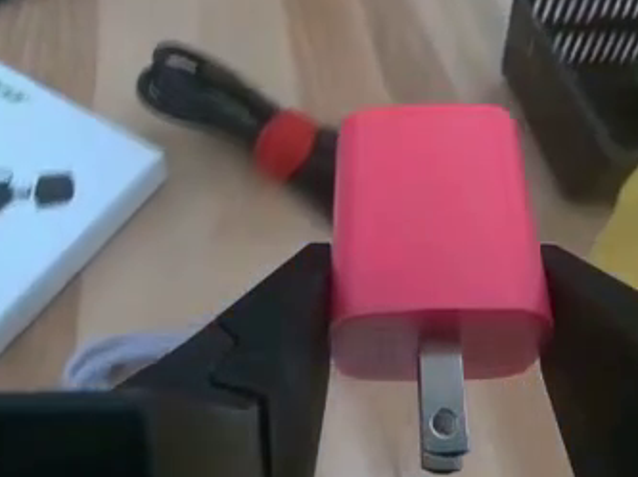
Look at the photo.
If this image were a map with north pointing up, which of the pink charger block at (437,253) or the metal prong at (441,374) would lie further north?
the pink charger block
If you read the image row by row starting at the top edge, which of the pink charger block at (437,253) or the metal prong comes up first?
the pink charger block
